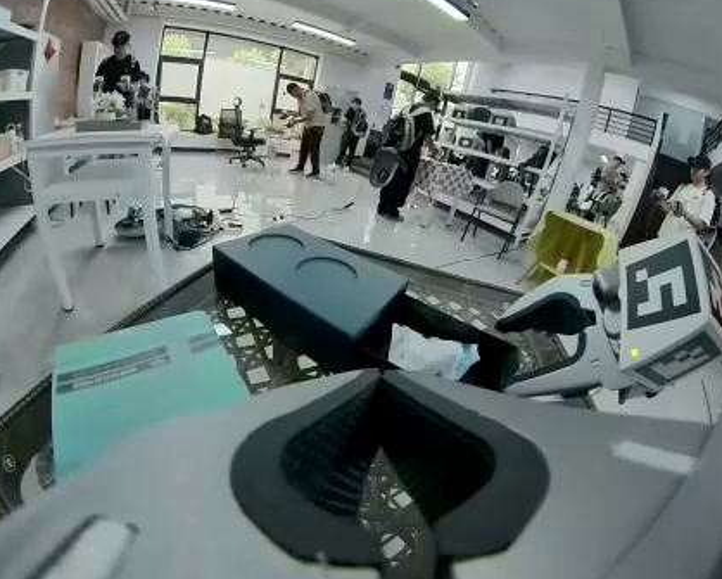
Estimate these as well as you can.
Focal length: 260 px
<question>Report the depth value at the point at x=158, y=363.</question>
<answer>Roughly 0.21m.</answer>
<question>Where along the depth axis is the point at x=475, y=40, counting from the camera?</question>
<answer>Roughly 2.65m.</answer>
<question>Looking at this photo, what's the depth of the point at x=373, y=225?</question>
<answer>Roughly 2.63m.</answer>
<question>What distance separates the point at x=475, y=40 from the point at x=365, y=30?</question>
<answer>Roughly 1.82m.</answer>
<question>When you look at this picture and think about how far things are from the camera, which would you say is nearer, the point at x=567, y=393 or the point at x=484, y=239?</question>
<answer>The point at x=567, y=393.</answer>
